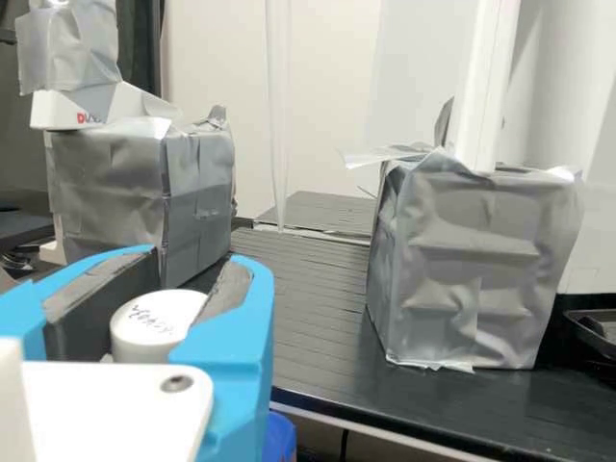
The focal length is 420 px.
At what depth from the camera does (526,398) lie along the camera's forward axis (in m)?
0.221

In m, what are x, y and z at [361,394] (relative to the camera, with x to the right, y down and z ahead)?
(0.025, 0.084, 0.216)

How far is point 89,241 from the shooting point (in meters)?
0.306

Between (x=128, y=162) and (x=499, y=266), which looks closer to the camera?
(x=499, y=266)

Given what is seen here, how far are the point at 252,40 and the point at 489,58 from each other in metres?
1.012

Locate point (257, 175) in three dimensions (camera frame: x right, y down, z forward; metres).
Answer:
(-0.155, -0.158, 1.194)

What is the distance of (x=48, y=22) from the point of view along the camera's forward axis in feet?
0.880

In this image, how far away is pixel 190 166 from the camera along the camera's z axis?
30.7 centimetres

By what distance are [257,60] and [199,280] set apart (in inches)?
36.20

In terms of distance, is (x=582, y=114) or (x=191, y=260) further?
(x=191, y=260)

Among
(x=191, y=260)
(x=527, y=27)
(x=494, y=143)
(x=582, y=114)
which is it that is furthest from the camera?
(x=191, y=260)

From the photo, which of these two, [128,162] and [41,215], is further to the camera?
[41,215]

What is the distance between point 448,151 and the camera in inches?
8.45

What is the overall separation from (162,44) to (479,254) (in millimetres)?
1209

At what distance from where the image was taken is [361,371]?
23.5 cm

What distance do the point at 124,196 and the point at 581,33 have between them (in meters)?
0.298

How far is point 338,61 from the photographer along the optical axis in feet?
3.431

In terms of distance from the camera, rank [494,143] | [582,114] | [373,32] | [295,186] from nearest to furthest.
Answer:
[494,143] < [582,114] < [373,32] < [295,186]

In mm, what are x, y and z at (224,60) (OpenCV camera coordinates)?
(-235, -461, 1140)

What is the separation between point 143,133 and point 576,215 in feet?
0.847

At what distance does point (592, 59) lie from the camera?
0.233 metres

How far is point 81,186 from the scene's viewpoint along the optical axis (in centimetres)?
29.7

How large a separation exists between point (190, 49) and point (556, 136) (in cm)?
111.9
